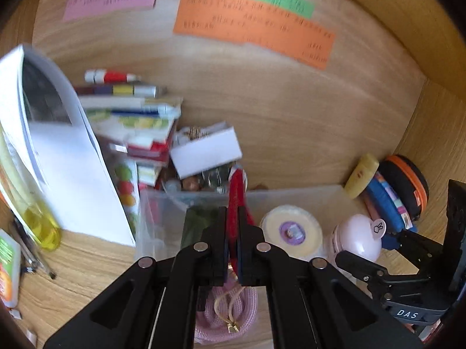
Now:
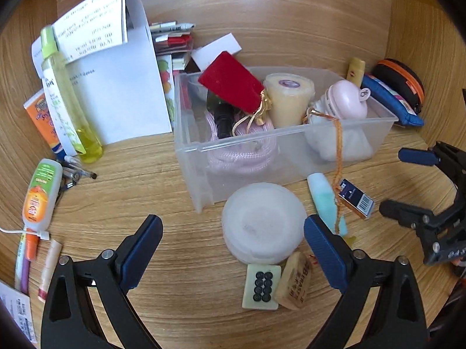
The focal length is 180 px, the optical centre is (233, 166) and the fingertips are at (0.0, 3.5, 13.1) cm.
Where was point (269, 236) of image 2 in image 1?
out of view
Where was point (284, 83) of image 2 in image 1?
[286, 233]
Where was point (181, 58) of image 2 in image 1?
[151, 167]
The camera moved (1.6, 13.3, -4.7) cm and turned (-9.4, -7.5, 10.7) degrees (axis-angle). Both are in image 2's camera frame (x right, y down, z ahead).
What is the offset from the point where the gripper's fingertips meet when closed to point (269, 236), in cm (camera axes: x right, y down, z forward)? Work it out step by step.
In image 1: out of view, so can't triangulate
Depth by eye ~ 11.4 cm
Right of the camera ~ 2.5 cm
Down from the camera ~ 4.8 cm
Offset = (right, down, depth) - fingertips = (2.5, 4.8, 11.4) - (0.0, 3.5, 13.1) = (2.5, 1.3, -1.7) cm
Between the fingers? maybe
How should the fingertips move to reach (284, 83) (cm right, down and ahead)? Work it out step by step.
In image 1: (286, 233)
Lens distortion: too large to triangulate
Depth by eye ~ 20.5 cm
Right of the camera ~ 6.4 cm
Down from the camera ~ -10.5 cm
Offset = (right, down, depth) - fingertips = (6.4, -10.5, 20.5) - (0.0, 3.5, 13.1) = (6.4, -14.0, 7.4) cm
Between the fingers? no
